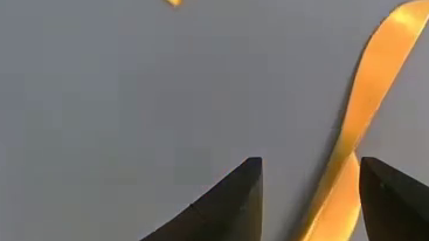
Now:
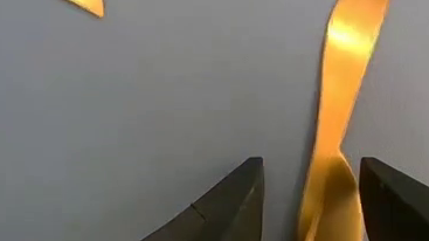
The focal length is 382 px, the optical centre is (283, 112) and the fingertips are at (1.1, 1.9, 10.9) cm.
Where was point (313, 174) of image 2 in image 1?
[327, 176]
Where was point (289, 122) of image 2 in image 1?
[314, 127]
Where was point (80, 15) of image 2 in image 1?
[160, 3]
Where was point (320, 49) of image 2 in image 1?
[354, 68]
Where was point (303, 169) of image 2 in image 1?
[318, 171]
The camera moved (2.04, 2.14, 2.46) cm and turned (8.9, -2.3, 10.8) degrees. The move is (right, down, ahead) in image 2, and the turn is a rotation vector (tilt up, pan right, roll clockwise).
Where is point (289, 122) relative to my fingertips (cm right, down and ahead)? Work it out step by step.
Match in image 1: (314, 127)
Lens distortion: small
With the camera's turn undone = (314, 127) rotated by (-8.9, 2.3, -10.8) degrees = (338, 179)
Disparity in y = 179 - 122 = 57 px
Pixels from centre = 179 - 112 = 67 px
Depth = (focal length × move down - pixels from centre × move ahead) / disparity = (382 × 2.14 - 67 × 2.46) / 57 = (817.48 - 164.82) / 57 = 652.66 / 57 = 11.5 cm
Right of the camera = (x - centre x) × depth / focal length = (289 - 283) × 11.5 / 382 = 0.2 cm
Down from the camera = (y - centre y) × depth / focal length = (122 - 112) × 11.5 / 382 = 0.3 cm
From the fingertips = (right, down, depth) - fingertips = (0.2, 0.3, 11.5) - (1.1, 1.9, 10.9) = (-0.9, -1.6, 0.6) cm
Between the fingers? maybe
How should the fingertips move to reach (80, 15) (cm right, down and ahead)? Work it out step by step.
Match in image 1: (160, 3)
Lens distortion: small
With the camera's turn undone = (160, 3) rotated by (-8.9, 2.3, -10.8) degrees = (168, 88)
Disparity in x = 168 - 80 = 88 px
Pixels from centre = 168 - 283 = -115 px
Depth = (focal length × move right - pixels from centre × move ahead) / disparity = (382 × 2.04 - (-115) × 2.46) / 88 = (779.28 - (-282.9)) / 88 = 1062.18 / 88 = 12.1 cm
Right of the camera = (x - centre x) × depth / focal length = (80 - 283) × 12.1 / 382 = -6.4 cm
Down from the camera = (y - centre y) × depth / focal length = (15 - 112) × 12.1 / 382 = -3.1 cm
From the fingertips = (right, down, depth) - fingertips = (-6.4, -3.1, 12.1) - (1.1, 1.9, 10.9) = (-7.5, -5.0, 1.2) cm
Between the fingers? no
